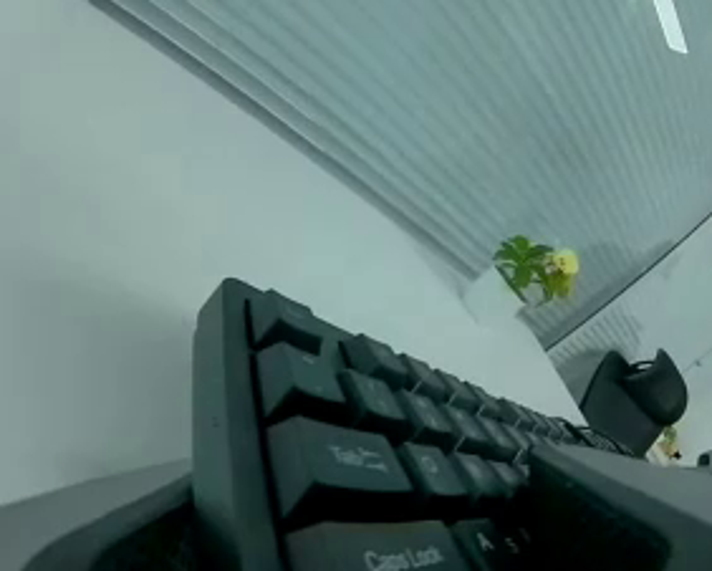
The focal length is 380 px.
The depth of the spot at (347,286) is 33.0 cm.
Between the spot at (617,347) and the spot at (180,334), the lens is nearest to the spot at (180,334).
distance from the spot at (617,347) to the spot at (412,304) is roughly 92.9 cm
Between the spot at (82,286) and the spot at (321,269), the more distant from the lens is the spot at (321,269).
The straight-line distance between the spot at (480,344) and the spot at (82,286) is 44.3 cm.
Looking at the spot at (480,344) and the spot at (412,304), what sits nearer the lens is the spot at (412,304).
